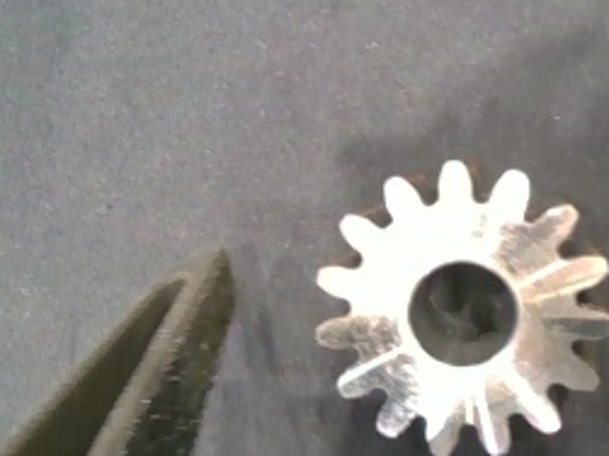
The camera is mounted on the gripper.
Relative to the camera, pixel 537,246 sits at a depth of 11.0 cm.
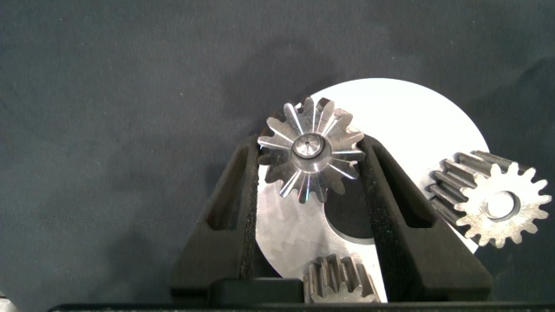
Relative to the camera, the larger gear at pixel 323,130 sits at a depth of 10.8 cm.
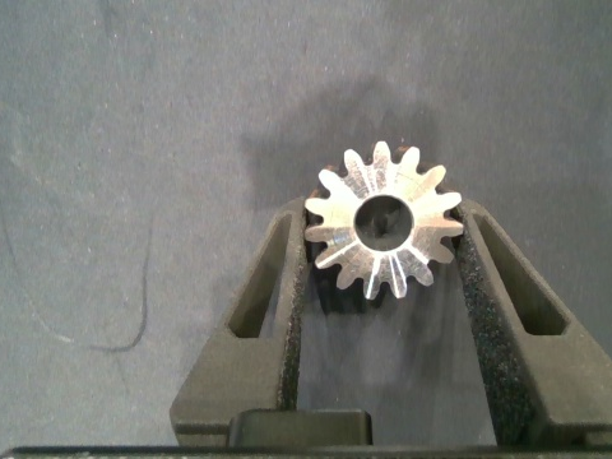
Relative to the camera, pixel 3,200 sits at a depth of 14.3 cm.
